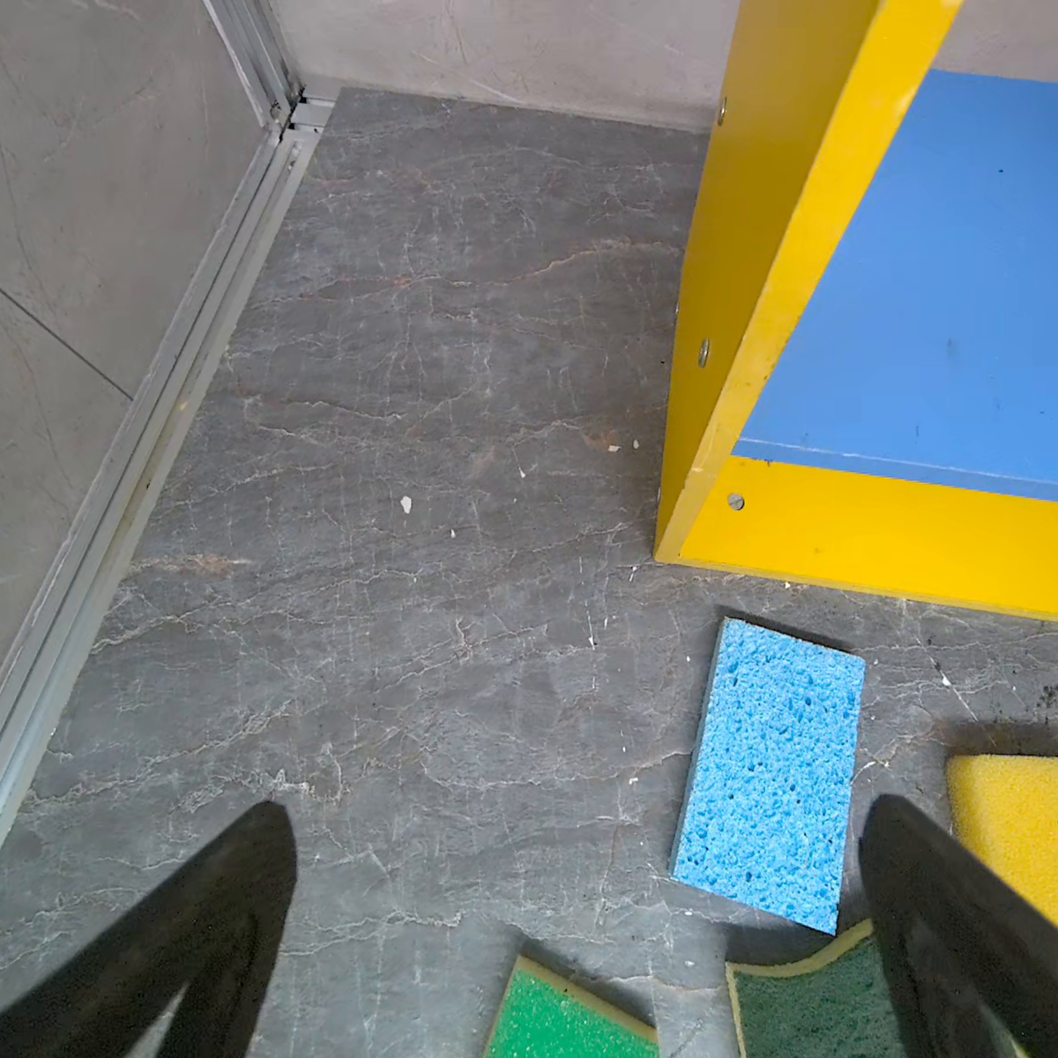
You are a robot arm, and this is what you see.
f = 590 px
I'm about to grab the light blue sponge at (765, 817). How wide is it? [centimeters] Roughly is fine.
Approx. 8 cm.
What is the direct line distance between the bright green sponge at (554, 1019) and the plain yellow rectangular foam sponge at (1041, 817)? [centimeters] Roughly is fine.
Approx. 24 cm.
